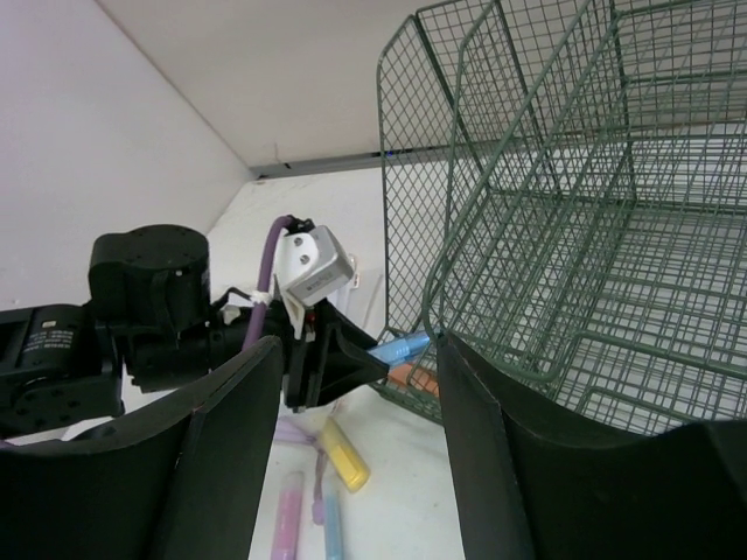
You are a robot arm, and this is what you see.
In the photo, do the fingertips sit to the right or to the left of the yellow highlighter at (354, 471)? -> right
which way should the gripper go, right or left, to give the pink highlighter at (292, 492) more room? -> right
